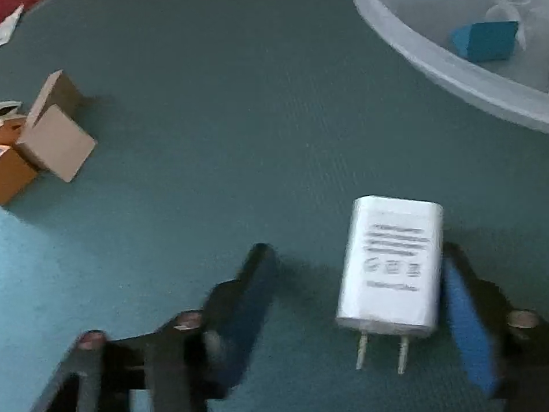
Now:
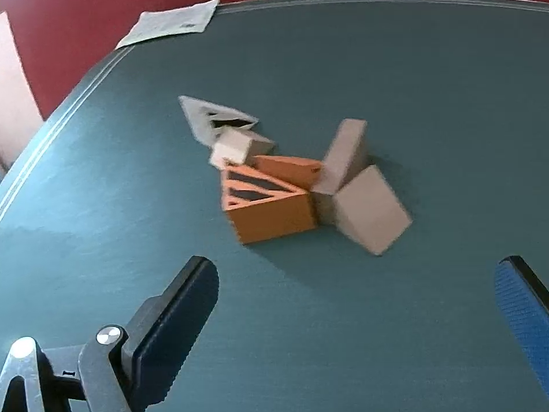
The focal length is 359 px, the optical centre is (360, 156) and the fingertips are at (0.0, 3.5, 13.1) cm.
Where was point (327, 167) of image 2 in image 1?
[27, 120]
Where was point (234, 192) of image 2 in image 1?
out of view
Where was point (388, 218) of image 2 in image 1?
[75, 147]
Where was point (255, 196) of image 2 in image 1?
out of view
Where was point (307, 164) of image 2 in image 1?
[10, 123]
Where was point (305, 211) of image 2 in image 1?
[21, 163]
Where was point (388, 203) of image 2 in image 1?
[73, 134]
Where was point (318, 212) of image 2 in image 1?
[30, 161]
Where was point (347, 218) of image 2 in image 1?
[40, 157]
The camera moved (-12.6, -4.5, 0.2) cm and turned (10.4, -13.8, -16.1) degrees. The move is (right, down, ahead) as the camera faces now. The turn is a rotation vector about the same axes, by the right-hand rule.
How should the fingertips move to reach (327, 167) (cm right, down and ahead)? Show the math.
Match in image 1: (27, 120)
Lens distortion: too large to triangulate
Estimated depth: about 18.2 cm
Right of the camera = (x - centre x) * depth / focal length = (327 - 360) * 18.2 / 359 = -1.7 cm
Down from the camera = (y - centre y) * depth / focal length = (167 - 156) * 18.2 / 359 = 0.6 cm
From the fingertips = (right, down, depth) - fingertips = (-1.7, 0.6, 18.2) - (0.0, 3.5, 13.1) = (-1.7, -2.9, 5.1) cm
Between the fingers? no
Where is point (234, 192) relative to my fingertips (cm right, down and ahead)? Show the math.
Match in image 1: out of view, so can't triangulate
Estimated depth: about 16.9 cm
Right of the camera: about -6.2 cm
Down from the camera: about 1.8 cm
From the fingertips = (right, down, depth) - fingertips = (-6.2, 1.8, 16.9) - (0.0, 3.5, 13.1) = (-6.2, -1.7, 3.8) cm
Between the fingers? no
